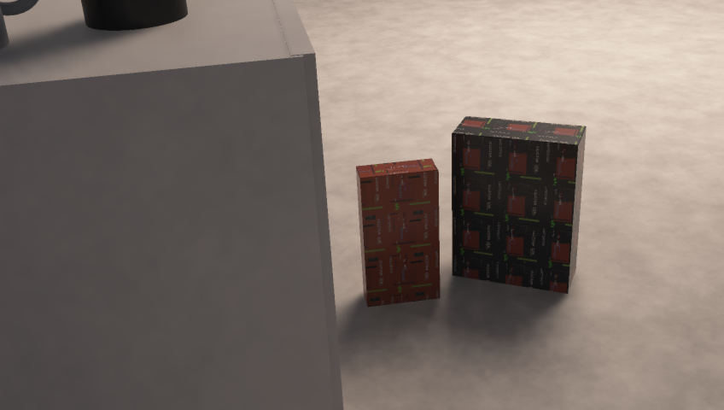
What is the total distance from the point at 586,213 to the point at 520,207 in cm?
27.1

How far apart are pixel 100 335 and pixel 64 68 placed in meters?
0.20

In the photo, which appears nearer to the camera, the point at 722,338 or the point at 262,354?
the point at 262,354

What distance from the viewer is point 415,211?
101.7 centimetres

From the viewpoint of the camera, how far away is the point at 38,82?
514 mm

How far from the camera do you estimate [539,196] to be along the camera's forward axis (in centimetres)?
102.7

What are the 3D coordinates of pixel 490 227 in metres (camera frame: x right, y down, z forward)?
(0.168, 0.030, 1.072)

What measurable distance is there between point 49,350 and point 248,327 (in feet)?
0.48

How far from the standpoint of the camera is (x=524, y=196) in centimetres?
103.5

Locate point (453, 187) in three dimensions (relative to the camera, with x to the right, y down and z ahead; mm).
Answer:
(120, -23, 1067)

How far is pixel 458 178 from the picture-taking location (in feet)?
3.47

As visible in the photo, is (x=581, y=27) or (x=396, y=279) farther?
(x=581, y=27)

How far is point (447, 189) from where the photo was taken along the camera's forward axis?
1.38 metres

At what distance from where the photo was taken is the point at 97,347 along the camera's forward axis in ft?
1.98

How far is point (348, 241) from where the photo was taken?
1232 millimetres

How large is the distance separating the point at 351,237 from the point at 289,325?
0.62 metres

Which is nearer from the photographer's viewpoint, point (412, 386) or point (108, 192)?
point (108, 192)
